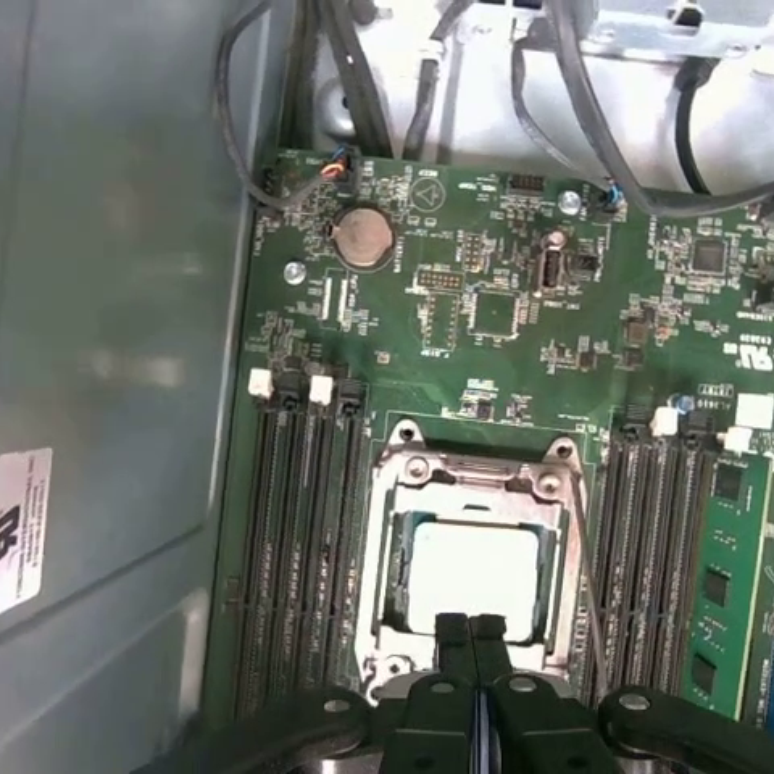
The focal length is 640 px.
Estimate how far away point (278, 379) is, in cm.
22.5
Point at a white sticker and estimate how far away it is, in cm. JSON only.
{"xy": [13, 540], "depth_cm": 11.9}
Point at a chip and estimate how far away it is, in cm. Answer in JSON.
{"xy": [708, 250], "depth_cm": 22.7}
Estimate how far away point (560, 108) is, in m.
0.241
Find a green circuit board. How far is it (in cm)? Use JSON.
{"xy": [505, 350], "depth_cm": 22.8}
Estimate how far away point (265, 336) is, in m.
0.229
